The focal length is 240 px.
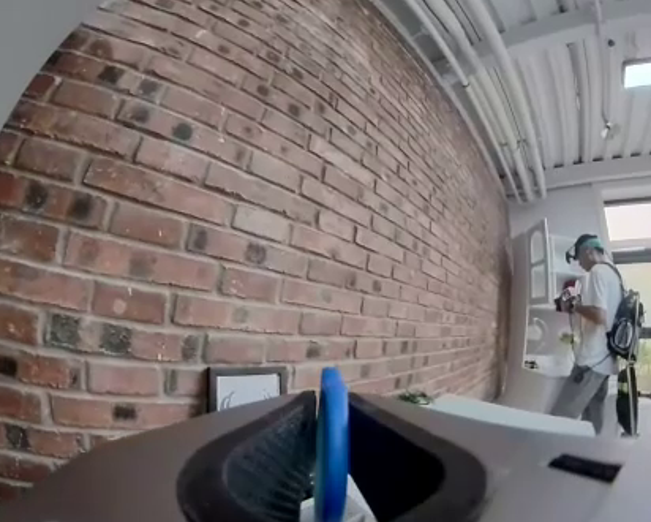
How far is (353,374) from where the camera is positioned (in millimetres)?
583

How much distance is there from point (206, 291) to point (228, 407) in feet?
0.658

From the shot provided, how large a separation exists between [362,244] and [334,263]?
0.396 feet

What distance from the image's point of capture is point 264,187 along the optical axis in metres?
0.461

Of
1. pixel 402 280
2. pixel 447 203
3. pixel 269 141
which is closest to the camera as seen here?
pixel 269 141

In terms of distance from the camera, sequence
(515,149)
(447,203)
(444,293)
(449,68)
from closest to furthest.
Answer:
(444,293) → (447,203) → (449,68) → (515,149)

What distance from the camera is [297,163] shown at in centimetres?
52.0

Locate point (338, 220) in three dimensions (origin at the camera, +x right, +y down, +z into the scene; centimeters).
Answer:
(3.3, -10.0, 58.8)

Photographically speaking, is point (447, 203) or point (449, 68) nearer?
point (447, 203)

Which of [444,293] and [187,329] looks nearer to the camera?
[187,329]

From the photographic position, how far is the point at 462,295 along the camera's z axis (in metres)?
1.148

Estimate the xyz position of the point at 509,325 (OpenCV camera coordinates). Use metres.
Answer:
(1.803, 0.609, 1.942)

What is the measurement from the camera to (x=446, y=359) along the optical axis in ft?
3.242

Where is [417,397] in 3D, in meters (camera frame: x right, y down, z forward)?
(0.301, 0.443, 0.677)

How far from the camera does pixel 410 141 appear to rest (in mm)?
886

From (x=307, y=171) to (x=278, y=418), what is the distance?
20.94 inches

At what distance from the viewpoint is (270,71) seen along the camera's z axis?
48.5cm

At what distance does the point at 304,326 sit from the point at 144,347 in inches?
11.92

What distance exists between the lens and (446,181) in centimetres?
110.9

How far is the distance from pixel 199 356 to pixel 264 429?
1.192 ft

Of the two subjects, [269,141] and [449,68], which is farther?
[449,68]

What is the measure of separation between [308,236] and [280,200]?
0.100m

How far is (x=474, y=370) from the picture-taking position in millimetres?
1311
